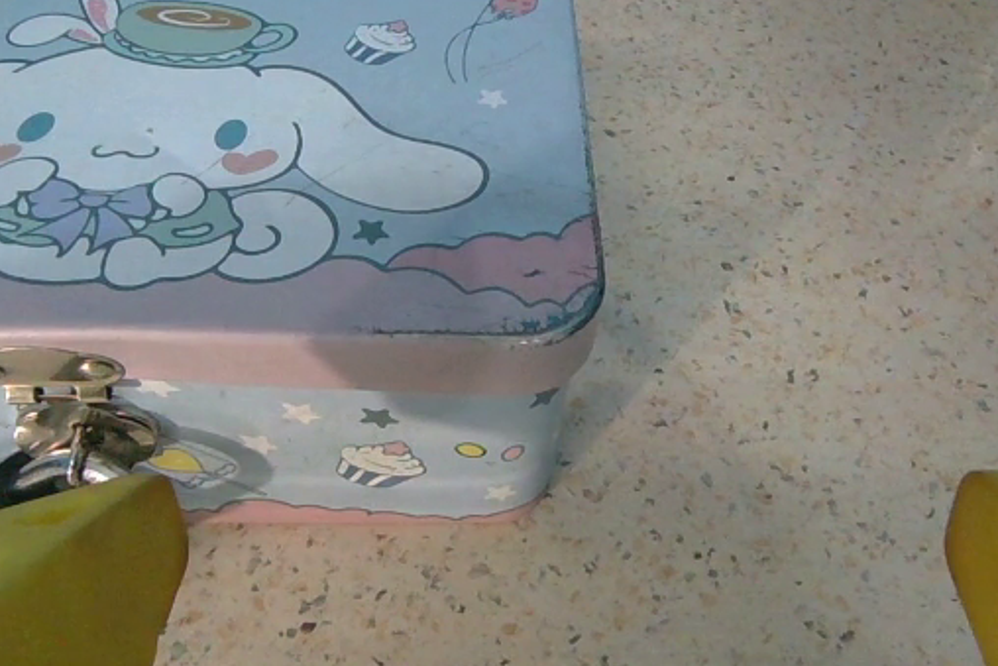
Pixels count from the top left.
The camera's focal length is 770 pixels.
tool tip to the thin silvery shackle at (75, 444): 9.0 centimetres
